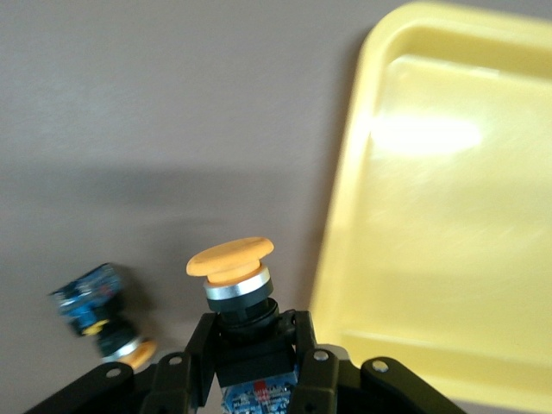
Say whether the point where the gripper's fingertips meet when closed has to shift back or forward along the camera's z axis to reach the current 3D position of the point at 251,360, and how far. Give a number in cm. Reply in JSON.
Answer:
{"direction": "back", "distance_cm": 3.0}

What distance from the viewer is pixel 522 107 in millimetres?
239

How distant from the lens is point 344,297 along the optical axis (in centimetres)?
26.3

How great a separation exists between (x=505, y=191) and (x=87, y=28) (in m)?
0.33

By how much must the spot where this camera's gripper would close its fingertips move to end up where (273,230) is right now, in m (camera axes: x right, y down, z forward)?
(0.008, -0.043, 0.091)

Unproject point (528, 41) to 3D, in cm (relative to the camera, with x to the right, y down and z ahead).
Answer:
(15.8, -10.5, 20.9)

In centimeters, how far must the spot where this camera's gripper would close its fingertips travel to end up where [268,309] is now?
3.1

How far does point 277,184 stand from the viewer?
250 mm

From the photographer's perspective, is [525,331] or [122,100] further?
[525,331]

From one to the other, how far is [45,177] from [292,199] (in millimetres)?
189

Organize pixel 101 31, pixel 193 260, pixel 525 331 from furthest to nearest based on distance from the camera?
pixel 525 331 > pixel 101 31 > pixel 193 260

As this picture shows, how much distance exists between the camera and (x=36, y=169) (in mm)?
250

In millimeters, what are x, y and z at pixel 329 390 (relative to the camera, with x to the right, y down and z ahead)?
(14, 50, 92)

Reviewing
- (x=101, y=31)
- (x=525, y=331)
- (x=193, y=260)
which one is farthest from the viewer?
(x=525, y=331)

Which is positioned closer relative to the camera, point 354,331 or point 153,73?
point 153,73

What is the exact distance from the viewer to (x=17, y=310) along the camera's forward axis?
0.878 ft

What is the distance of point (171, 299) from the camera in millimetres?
265

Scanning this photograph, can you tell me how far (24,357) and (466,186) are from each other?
37.8 centimetres

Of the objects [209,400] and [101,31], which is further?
[209,400]

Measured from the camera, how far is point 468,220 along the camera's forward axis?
0.25 m

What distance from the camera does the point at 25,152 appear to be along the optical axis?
24.8 cm

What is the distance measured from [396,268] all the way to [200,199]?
16.0 centimetres

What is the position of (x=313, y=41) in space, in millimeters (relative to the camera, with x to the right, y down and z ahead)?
(25, -117, 233)

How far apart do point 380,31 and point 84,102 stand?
0.21 metres

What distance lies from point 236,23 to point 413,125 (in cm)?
14.6

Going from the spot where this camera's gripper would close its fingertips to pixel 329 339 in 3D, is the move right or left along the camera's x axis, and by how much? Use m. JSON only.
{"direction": "right", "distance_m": 0.048}

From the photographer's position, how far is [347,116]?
24.1 centimetres
